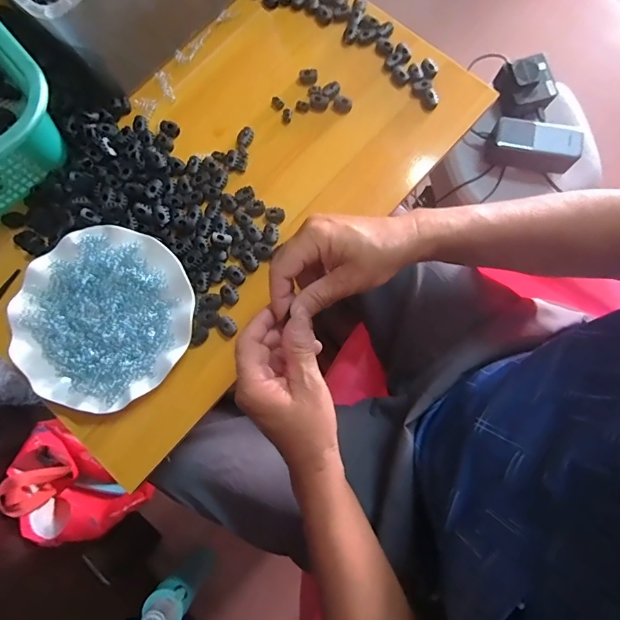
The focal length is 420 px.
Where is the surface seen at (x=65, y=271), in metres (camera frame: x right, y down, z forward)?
(-0.255, -0.040, 0.433)

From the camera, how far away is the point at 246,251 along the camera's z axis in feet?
1.476

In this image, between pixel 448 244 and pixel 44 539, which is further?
pixel 44 539

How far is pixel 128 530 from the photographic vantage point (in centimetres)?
83.1

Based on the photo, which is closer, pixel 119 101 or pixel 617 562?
pixel 617 562

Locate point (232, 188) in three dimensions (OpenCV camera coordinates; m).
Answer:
(-0.087, -0.136, 0.465)

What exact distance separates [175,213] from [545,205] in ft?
1.199

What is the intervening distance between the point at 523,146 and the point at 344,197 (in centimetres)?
35.6

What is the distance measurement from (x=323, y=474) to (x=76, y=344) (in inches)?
10.93

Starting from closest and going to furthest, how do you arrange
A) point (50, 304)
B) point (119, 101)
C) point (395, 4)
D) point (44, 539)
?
point (50, 304) < point (119, 101) < point (44, 539) < point (395, 4)

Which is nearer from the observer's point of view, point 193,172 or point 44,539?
point 193,172

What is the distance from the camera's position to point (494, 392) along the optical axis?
1.271ft

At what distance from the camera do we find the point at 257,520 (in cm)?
46.8

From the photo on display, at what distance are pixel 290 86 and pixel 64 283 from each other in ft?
1.116

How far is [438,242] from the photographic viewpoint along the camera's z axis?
0.340m

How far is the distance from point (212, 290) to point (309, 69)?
28.8 cm

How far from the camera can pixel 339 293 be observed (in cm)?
34.3

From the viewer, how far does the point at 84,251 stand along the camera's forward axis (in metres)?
0.436

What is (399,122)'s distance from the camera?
490 millimetres

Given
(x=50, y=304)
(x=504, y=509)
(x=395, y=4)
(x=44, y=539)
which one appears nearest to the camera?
(x=504, y=509)

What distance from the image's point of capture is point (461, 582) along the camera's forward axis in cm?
29.8

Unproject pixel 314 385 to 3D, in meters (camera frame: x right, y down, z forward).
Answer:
(0.004, 0.060, 0.331)

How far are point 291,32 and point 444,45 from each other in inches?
69.33
